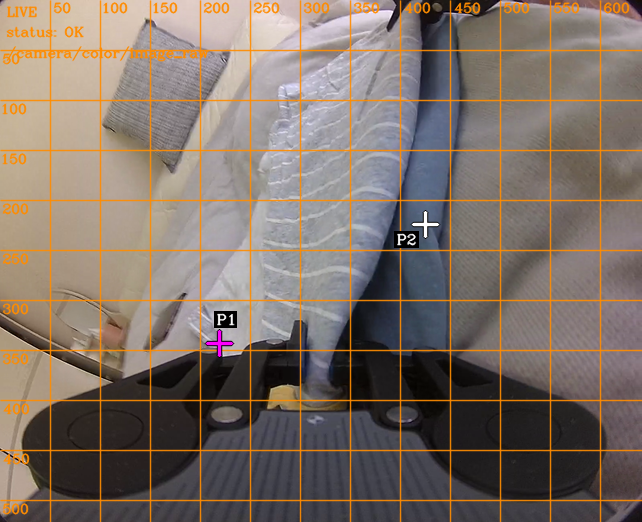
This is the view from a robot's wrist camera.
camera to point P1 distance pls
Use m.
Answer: 0.247
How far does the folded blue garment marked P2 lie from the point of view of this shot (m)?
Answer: 0.118
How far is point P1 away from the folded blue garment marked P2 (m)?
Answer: 0.205
